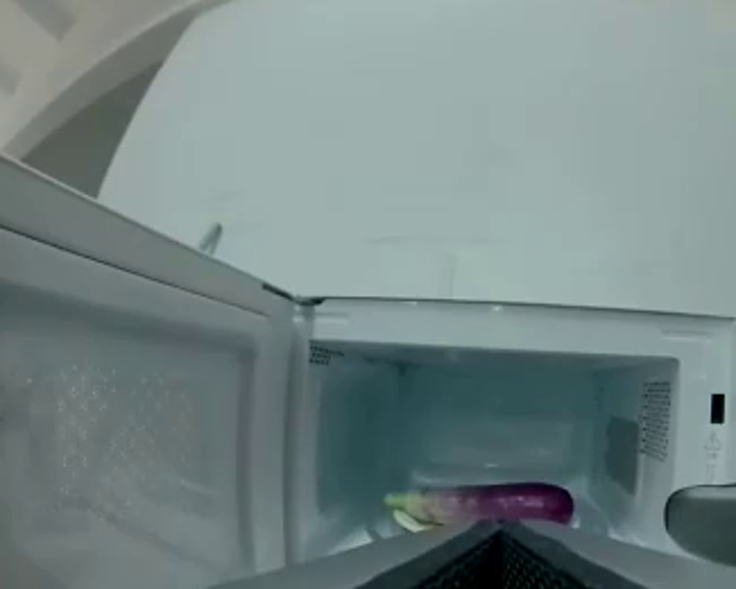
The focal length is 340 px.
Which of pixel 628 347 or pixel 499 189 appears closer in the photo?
pixel 628 347

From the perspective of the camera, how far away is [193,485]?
0.164m

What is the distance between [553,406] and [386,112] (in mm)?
720

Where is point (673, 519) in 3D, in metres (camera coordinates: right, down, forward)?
(0.117, 0.091, 0.080)

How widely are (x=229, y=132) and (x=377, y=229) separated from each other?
0.600m

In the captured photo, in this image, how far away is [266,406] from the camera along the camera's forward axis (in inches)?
8.65

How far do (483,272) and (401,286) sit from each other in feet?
0.481

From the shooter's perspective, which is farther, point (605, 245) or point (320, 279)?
point (320, 279)

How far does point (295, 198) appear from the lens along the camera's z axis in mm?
787

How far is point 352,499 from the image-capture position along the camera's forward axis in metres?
0.308

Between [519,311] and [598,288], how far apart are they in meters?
0.386

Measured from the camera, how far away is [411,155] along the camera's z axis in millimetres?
711

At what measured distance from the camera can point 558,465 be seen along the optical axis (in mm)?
370

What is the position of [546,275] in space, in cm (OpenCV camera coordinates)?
(29.3, -4.1, 52.2)

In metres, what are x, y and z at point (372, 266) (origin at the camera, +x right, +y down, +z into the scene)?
(0.007, -0.053, 0.657)

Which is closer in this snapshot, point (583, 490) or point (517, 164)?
point (583, 490)

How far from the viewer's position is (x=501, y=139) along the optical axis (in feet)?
2.122

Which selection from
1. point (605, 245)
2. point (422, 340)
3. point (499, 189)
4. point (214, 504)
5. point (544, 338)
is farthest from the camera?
point (499, 189)

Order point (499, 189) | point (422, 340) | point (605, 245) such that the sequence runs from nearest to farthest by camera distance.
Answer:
point (422, 340) < point (605, 245) < point (499, 189)

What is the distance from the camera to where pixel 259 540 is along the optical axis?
0.198 metres

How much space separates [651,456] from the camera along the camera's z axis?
17.9cm

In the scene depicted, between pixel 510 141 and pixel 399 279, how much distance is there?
361 millimetres

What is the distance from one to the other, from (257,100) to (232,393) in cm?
101.7
